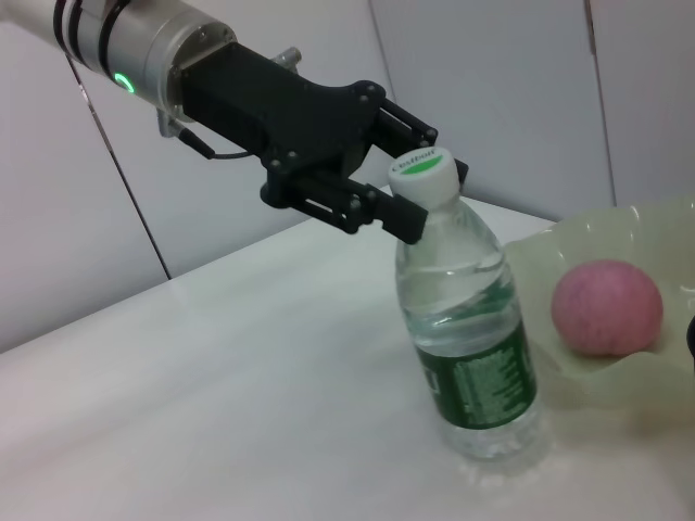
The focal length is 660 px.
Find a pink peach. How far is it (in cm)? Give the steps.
Pixel: (606, 307)
Opposite edges: (607, 259), (607, 355)
Apparent span = 355 - 259 = 96 px
Physical span ≈ 6.0 cm
Distance from the camera = focal length * physical span / apparent span = 660 * 6.0 / 96 = 41.2 cm
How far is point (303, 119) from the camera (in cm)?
31.9
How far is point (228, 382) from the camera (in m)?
0.55
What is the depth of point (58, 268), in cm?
77.8
